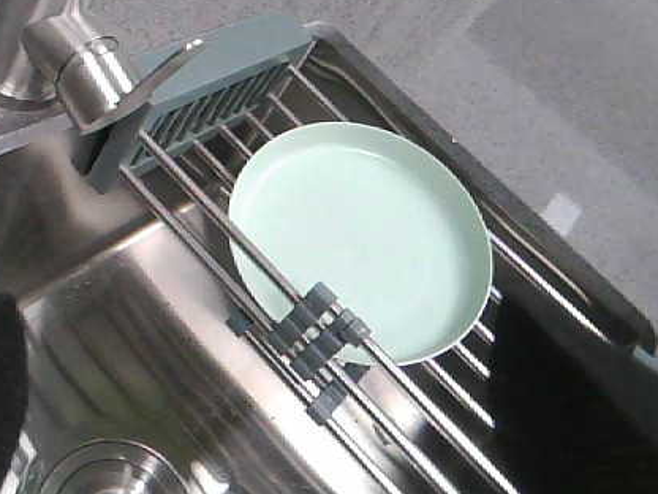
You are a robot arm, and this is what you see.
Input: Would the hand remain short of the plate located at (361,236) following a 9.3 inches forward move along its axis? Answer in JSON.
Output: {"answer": true}
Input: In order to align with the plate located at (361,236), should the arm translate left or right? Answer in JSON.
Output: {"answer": "right"}
